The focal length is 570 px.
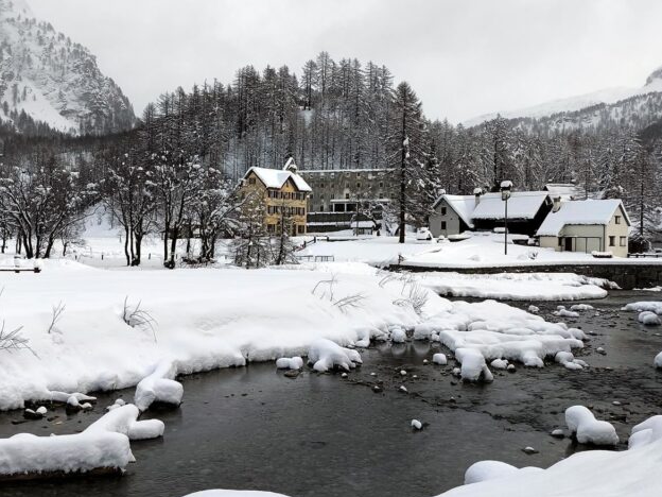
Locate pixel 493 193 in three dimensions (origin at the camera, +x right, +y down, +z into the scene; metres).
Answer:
(22.69, -7.72, 80.02)

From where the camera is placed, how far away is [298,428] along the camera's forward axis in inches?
547

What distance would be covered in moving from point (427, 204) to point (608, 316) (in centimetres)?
4689

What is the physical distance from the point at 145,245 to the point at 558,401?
65274 mm

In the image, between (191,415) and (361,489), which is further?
(191,415)

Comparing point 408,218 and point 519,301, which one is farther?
point 408,218

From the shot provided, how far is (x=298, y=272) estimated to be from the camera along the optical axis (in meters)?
34.5

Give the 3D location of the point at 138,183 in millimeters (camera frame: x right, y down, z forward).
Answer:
(-17965, -6108, 52576)

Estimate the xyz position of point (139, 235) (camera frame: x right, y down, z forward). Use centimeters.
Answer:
(-1663, -119, 4907)

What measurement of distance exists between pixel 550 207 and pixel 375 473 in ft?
234

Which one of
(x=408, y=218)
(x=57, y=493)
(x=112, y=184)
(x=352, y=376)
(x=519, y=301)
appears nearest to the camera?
(x=57, y=493)

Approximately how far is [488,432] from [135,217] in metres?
49.5

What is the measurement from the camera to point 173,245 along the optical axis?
4486 cm

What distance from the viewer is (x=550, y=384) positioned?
58.8 ft

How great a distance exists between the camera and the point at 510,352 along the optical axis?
21.2m

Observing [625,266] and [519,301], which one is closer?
[519,301]

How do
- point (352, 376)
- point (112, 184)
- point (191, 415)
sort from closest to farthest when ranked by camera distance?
point (191, 415), point (352, 376), point (112, 184)

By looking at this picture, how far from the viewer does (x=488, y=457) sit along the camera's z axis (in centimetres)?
1214

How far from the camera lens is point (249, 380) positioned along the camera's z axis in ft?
60.2

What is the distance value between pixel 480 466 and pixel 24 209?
2181 inches

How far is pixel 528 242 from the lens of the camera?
70896 mm

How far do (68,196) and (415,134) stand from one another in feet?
130

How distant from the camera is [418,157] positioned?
73734 millimetres
